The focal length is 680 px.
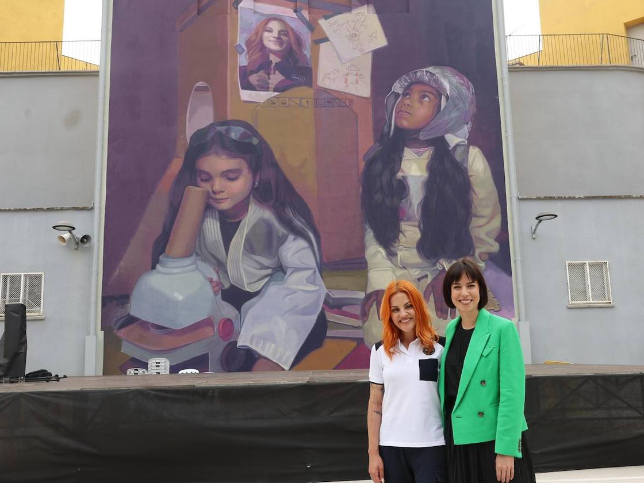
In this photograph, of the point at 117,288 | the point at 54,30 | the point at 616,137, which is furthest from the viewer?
the point at 54,30

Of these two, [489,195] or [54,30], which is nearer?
[489,195]

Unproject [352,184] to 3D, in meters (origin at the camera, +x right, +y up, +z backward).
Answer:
(0.65, 1.20, -14.50)

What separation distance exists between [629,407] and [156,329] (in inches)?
358

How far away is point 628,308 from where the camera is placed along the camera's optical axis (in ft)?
47.3

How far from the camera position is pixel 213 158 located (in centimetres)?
1453

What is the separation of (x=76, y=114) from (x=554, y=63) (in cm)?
1427

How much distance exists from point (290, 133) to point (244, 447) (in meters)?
8.63

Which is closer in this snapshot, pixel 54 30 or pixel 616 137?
pixel 616 137

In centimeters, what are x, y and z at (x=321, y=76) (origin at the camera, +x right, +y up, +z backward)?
(-1, 362, -1496)

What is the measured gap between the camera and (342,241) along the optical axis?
14.3m

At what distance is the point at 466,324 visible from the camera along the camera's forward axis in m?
3.80

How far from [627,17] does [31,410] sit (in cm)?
2170

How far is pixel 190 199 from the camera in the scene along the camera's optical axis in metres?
14.3

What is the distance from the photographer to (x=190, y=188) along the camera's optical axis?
1438cm

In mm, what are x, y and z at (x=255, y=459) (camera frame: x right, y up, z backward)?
(-721, -2363, -7411)

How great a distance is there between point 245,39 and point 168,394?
979 cm

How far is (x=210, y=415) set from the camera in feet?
24.5

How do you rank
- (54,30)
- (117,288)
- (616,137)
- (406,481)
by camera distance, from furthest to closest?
(54,30), (616,137), (117,288), (406,481)

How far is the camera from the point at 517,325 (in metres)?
13.9

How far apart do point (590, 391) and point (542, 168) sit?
10267 mm

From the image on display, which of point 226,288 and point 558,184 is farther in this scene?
point 558,184

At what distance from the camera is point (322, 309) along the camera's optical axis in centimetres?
1392
